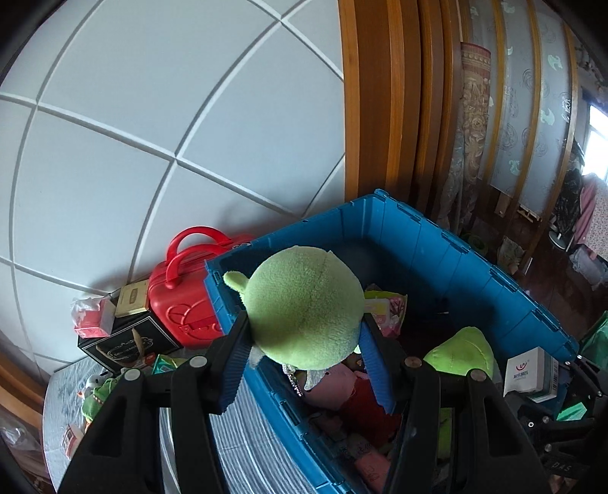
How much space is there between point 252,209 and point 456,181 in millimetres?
841

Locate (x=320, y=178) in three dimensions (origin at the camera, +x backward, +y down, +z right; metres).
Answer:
(-0.690, -0.242, 0.052)

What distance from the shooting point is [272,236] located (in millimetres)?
428

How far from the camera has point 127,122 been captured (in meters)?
0.323

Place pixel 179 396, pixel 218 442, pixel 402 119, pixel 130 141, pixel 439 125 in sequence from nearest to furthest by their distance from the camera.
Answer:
pixel 179 396 → pixel 130 141 → pixel 218 442 → pixel 402 119 → pixel 439 125

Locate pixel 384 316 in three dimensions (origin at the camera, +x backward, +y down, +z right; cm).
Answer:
(-44.6, 11.9, 16.5)

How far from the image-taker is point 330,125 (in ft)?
1.947

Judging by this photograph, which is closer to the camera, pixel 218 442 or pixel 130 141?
pixel 130 141

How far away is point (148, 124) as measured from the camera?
13.98 inches

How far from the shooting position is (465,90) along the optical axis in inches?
24.14

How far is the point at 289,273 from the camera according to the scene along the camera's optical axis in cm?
10.8

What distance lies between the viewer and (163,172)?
1.439 ft

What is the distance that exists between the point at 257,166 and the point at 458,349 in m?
0.579

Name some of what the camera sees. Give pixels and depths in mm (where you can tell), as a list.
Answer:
- pink packet (91, 323)
- round green plush toy (304, 308): 100 mm
- pink plush (334, 384): 321 mm
- red toy case (182, 296): 434 mm
- black box (129, 342): 454 mm
- blue bin (437, 247): 406 mm

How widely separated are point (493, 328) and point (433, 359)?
0.696 feet

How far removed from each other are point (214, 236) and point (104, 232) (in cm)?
29.9

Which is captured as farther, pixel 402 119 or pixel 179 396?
pixel 402 119

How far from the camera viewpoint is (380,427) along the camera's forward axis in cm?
27.6
